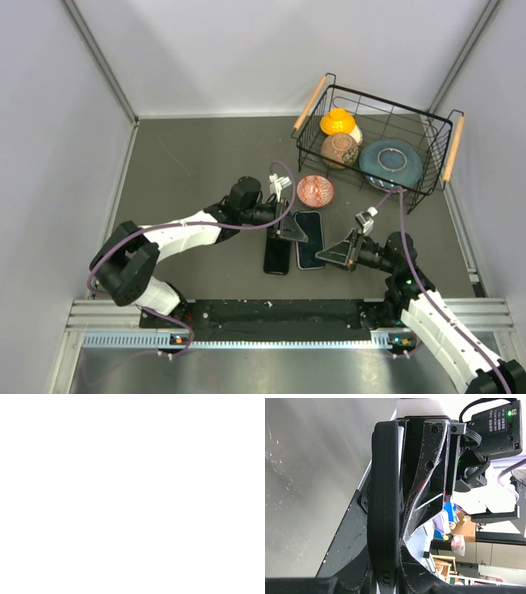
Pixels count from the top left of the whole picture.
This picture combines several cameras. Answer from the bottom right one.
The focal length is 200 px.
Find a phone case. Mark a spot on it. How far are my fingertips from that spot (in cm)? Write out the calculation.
Where the fingertips would meet: pixel (385, 544), depth ≈ 14.9 cm
Phone case: pixel (383, 497), depth ≈ 7.5 cm
Forward = object depth - fingertip depth = 7.5 - 14.9 = -7.4 cm
Right of the fingertips ≈ -0.1 cm
Down from the fingertips ≈ -2.7 cm
Total distance = √(forward² + right² + down²) = √((-7.4)² + (-0.1)² + (-2.7)²) = 7.9 cm
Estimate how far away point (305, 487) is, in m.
0.273
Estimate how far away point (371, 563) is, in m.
0.090
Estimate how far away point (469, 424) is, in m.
0.249
